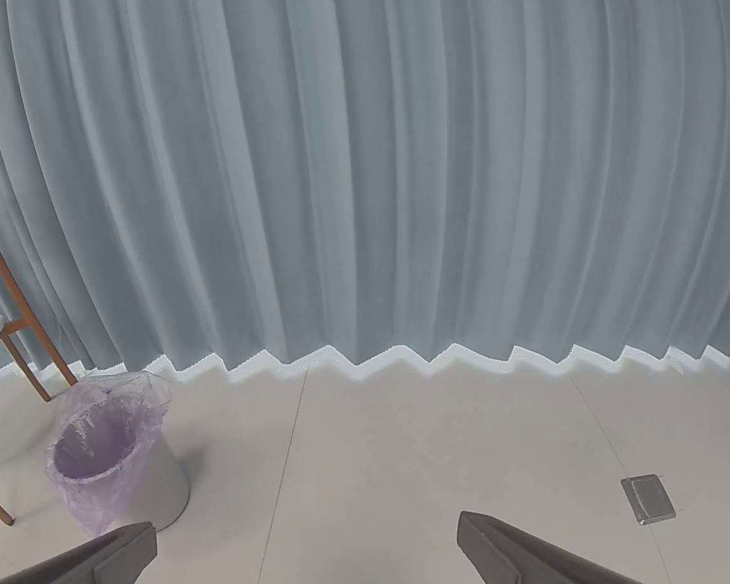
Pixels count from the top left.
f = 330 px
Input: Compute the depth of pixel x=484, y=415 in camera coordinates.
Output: around 77.2 cm
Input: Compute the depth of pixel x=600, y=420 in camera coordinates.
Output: around 72.4 cm
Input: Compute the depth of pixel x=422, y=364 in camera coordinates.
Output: around 96.4 cm
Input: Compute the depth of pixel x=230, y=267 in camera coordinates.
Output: around 85.7 cm
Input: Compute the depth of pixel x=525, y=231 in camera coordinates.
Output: around 76.5 cm
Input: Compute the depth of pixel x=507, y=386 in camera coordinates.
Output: around 86.3 cm
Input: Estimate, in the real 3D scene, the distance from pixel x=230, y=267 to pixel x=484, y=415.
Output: around 77.1 cm
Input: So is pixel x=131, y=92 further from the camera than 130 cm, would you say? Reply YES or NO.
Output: NO
